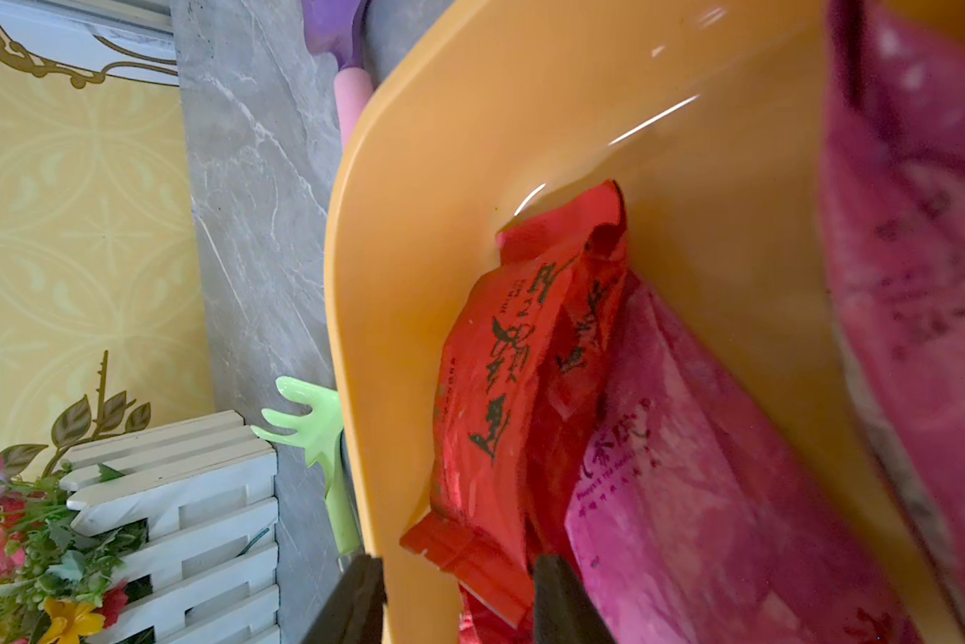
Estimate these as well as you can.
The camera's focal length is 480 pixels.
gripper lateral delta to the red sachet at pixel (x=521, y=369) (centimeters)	right 1.8
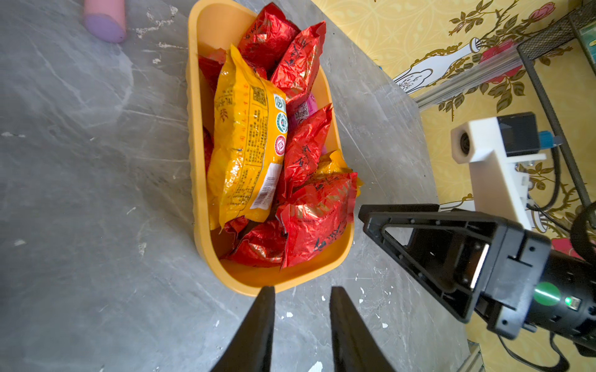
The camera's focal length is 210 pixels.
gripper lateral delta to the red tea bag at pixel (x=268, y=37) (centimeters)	left 3.0
